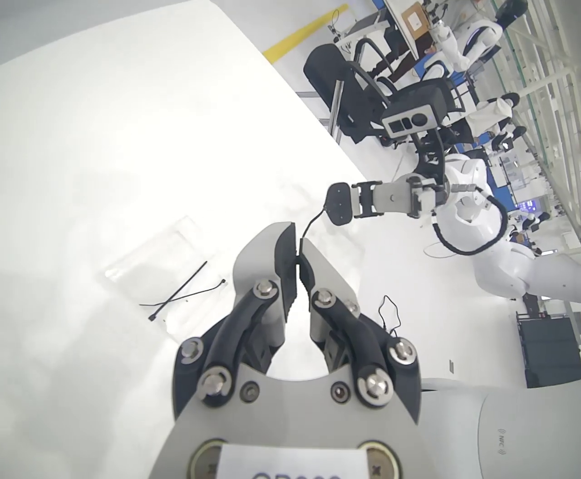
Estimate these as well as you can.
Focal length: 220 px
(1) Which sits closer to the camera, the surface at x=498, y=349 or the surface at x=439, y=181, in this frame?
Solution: surface at x=439, y=181
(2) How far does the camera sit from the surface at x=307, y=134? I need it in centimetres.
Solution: 49.2
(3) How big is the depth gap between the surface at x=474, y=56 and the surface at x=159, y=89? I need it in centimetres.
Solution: 128.8
